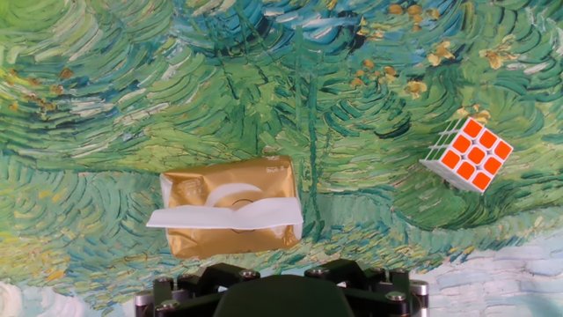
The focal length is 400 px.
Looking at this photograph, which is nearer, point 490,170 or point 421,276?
point 490,170

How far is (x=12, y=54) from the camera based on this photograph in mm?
441

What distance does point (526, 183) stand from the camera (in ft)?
1.474

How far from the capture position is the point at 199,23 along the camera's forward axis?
17.41 inches

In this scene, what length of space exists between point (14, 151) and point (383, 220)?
1.375 feet

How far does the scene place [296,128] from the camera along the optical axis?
0.446 metres

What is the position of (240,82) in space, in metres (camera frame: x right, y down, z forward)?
(-0.049, -0.091, 0.442)

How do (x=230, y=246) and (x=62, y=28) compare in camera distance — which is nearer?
(x=230, y=246)

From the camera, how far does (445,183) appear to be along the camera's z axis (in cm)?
44.8

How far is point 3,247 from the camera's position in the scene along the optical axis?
1.458 ft

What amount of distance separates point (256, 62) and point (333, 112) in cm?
10.3

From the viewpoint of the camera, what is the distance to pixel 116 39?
1.449 feet

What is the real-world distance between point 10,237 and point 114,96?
0.197m

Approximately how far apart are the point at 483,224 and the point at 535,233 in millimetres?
60

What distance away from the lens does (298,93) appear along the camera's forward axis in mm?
445

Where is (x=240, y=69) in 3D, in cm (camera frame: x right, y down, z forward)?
(-4.9, -10.6, 44.2)

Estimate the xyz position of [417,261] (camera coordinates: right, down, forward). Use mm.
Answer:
(149, 109, 450)

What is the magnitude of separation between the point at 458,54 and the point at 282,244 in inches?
11.27

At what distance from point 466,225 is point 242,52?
0.318 m

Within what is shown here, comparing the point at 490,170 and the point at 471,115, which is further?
the point at 471,115

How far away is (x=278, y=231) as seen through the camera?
0.395 metres
